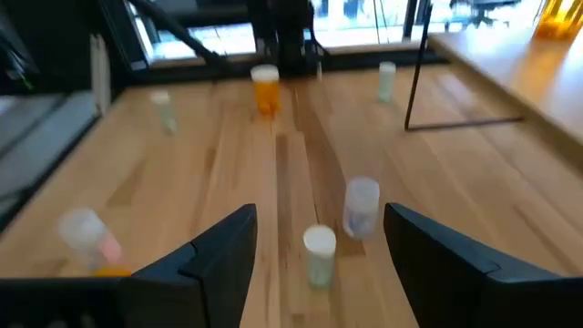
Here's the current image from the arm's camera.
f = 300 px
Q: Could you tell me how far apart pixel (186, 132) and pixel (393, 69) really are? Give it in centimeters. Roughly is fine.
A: 36 cm.
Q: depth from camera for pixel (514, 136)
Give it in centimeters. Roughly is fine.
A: 43 cm.
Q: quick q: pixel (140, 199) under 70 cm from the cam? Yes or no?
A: Yes.
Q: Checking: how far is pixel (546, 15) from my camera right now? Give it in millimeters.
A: 325 mm.
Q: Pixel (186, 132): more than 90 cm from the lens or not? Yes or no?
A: No.
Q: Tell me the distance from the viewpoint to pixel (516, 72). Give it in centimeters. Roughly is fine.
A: 26 cm.
